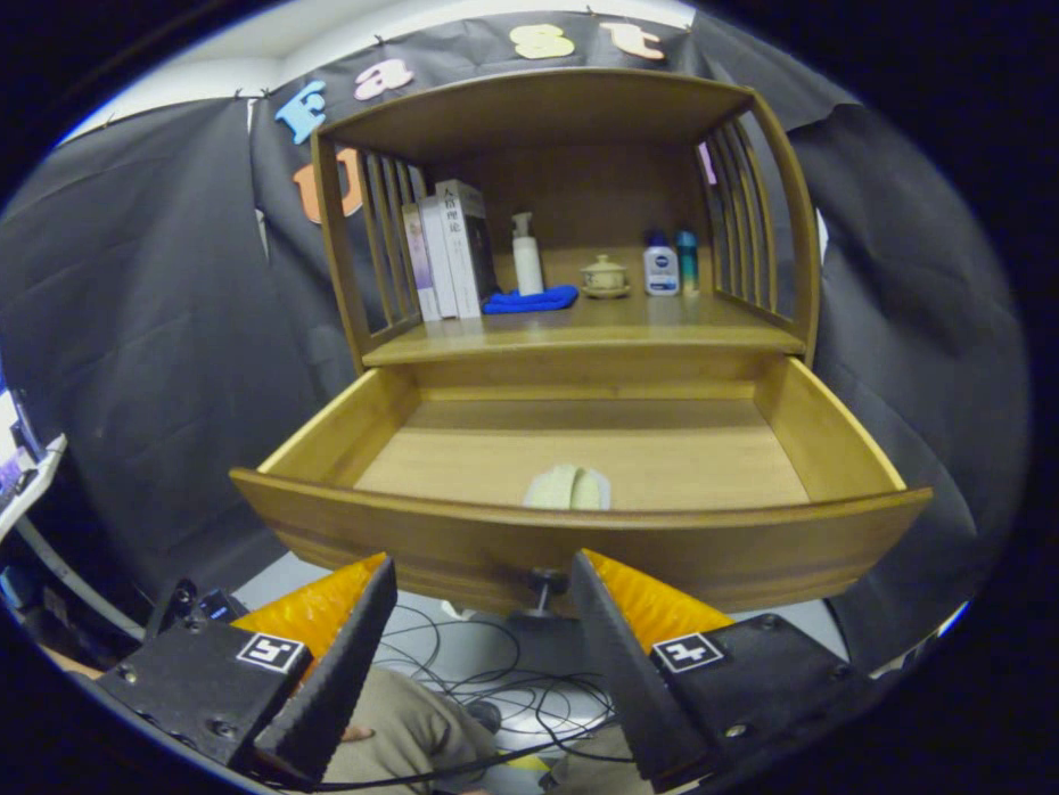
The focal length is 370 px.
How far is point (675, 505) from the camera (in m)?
0.298
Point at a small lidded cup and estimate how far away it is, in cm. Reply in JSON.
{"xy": [605, 277], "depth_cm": 57.5}
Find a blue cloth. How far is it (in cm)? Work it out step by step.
Pixel: (532, 301)
Endpoints: (482, 305), (578, 296)
Size in the image = √((578 − 482)² + (305 − 296)²) = 96 px
True size ≈ 16.4 cm
Distance = focal length × true size ÷ size in the image = 370 × 16.4 ÷ 96 = 63.2 cm
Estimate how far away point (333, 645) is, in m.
0.076
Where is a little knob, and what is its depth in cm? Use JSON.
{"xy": [546, 587], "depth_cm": 20.2}
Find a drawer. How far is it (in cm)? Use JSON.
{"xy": [583, 535], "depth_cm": 17.7}
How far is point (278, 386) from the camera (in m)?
1.120
